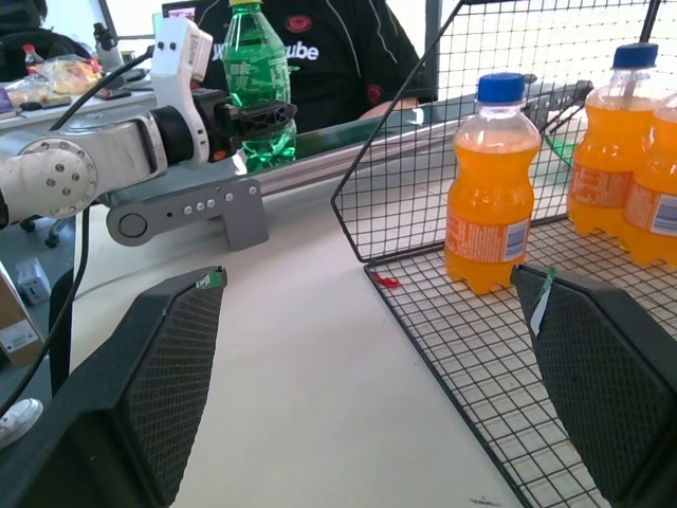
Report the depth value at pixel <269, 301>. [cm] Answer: 34.5 cm.
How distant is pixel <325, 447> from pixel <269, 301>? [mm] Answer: 143 mm.
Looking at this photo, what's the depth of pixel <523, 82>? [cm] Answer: 26.7 cm.
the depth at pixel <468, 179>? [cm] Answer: 29.3 cm.
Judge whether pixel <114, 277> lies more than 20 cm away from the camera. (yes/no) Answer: Yes.
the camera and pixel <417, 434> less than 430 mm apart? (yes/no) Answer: Yes.
